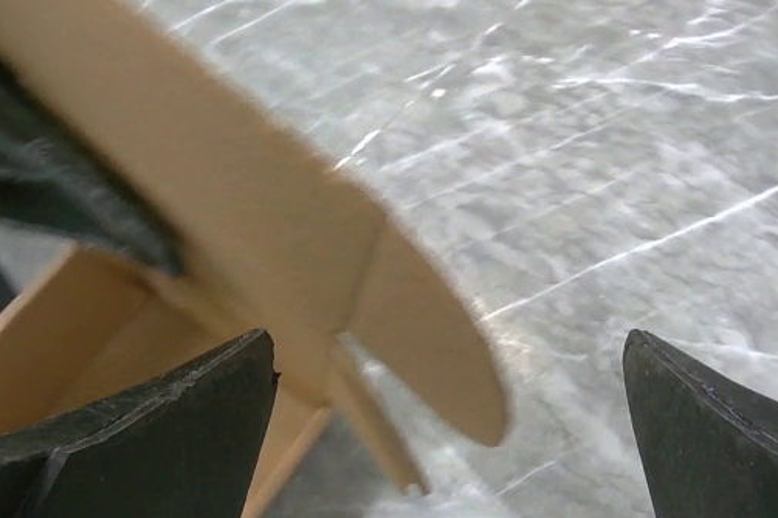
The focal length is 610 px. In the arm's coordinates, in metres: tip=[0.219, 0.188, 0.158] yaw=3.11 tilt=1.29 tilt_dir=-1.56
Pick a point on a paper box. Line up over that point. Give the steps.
Paper box: at (293, 253)
Going straight down, the gripper lands at: (446, 345)
Gap right in the picture ≈ -0.025 m
Gap up in the picture ≈ 0.010 m
Picture right, in the arm's axes = (cos(yaw), sin(yaw)) = (cos(3.11), sin(3.11)) = (-1.000, 0.032)
Picture up, in the arm's axes = (-sin(yaw), cos(yaw)) = (-0.032, -1.000)
Move = gap right × picture right + gap up × picture up = -0.025 × (-1.000, 0.032) + 0.010 × (-0.032, -1.000) = (0.025, -0.011) m
Goal = tip + move = (0.219, 0.188) + (0.025, -0.011) = (0.244, 0.177) m
Length of the move = √(0.025² + (-0.011)²) = 0.027 m
Lined up already (within 0.02 m)? 0.027 ≥ 0.02, so no
